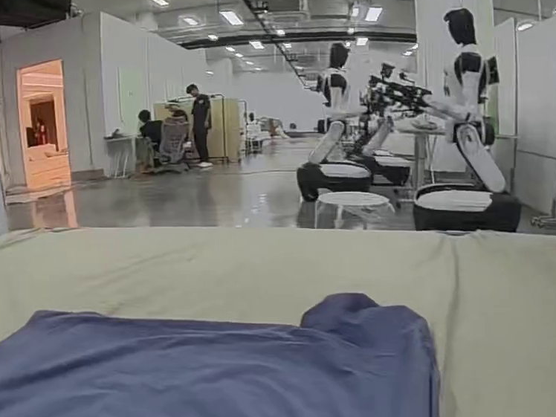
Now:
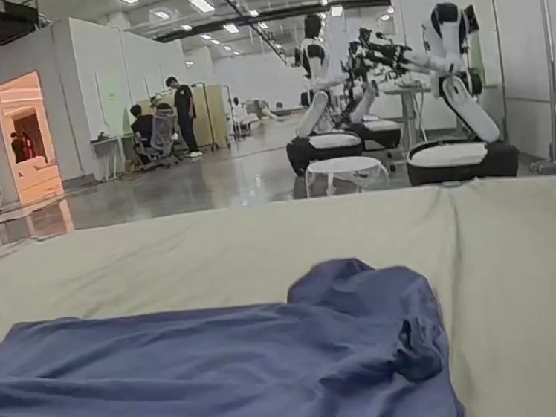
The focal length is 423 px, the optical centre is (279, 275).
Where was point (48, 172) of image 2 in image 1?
[58, 161]
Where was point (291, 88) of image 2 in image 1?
[307, 112]
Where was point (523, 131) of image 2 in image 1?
[529, 185]
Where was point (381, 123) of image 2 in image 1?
[392, 158]
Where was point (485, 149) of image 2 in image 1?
[490, 198]
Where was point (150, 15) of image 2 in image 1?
[179, 20]
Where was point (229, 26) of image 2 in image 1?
[255, 42]
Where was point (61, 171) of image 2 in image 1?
[71, 162]
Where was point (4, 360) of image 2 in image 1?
[25, 344]
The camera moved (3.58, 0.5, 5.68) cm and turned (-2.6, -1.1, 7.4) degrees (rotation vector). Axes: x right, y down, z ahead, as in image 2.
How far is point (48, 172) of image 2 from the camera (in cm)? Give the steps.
Same point in image 1: (58, 161)
Lens distortion: too large to triangulate
Depth by eye: about 714.1 cm
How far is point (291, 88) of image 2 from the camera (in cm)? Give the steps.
Same point in image 1: (307, 112)
Lens distortion: too large to triangulate
Depth by eye: about 755.2 cm
